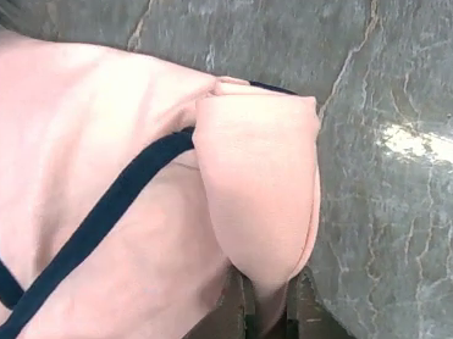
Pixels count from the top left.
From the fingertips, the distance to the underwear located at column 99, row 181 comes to 66 mm.
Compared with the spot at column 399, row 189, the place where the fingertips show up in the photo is lower.
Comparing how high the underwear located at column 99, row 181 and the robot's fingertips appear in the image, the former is higher.
